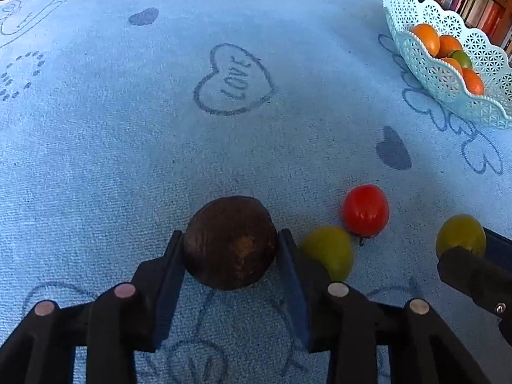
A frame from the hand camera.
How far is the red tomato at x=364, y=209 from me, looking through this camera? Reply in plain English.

Looks like 127 mm.

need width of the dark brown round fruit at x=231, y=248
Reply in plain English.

Approximately 38 mm.

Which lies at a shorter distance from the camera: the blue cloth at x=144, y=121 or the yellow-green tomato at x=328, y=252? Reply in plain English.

Looks like the yellow-green tomato.

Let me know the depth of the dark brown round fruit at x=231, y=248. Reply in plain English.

I'd say 101 mm.

